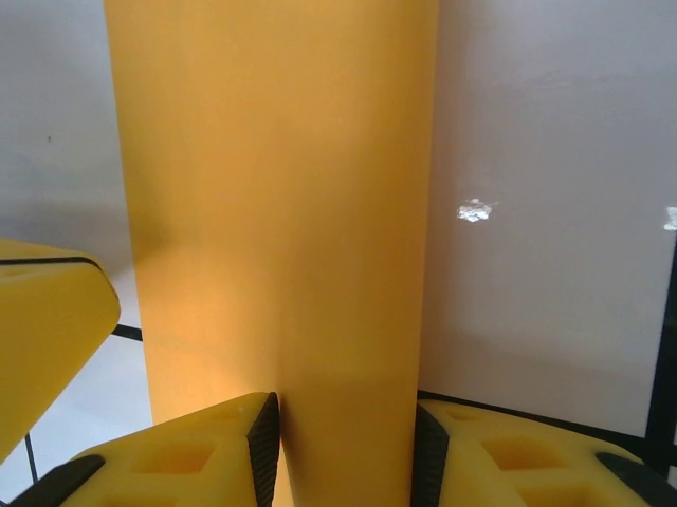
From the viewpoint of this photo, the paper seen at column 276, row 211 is 8.0 centimetres away.
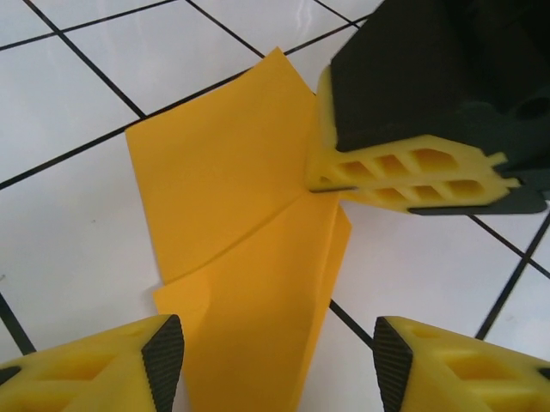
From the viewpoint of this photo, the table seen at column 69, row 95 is 19.4 centimetres away.
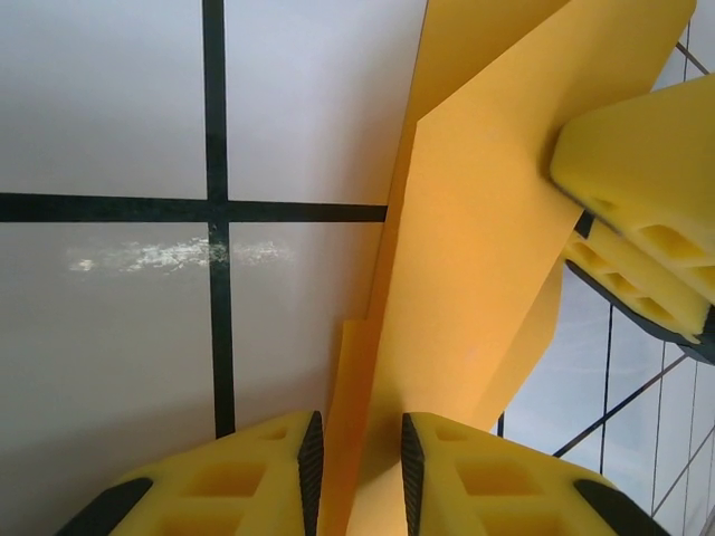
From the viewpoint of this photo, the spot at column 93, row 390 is 6.8 centimetres away.
